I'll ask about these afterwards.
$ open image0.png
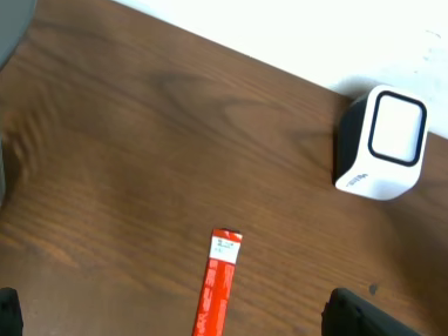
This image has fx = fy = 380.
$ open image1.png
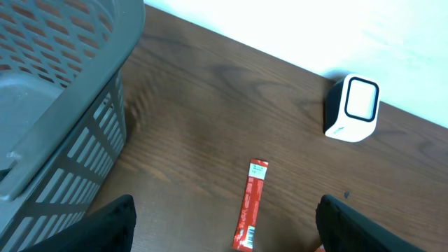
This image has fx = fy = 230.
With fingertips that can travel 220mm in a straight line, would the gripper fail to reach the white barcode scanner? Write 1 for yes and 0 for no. 1
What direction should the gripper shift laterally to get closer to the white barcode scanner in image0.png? Right.
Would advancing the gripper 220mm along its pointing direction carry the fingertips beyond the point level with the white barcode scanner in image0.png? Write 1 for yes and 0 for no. 0
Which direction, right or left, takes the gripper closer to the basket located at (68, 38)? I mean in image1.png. Left.
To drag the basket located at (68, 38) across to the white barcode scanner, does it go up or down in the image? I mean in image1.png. Down.
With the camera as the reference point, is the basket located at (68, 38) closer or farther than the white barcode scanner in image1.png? Closer.
